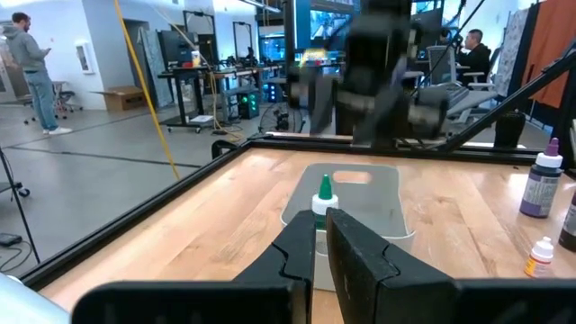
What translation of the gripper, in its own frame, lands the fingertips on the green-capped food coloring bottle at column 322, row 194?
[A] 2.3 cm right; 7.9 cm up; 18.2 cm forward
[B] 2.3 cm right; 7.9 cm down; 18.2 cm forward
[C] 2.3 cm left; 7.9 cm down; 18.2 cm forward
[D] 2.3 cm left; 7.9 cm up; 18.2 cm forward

B

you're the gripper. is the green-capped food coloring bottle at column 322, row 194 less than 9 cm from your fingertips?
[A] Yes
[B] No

B

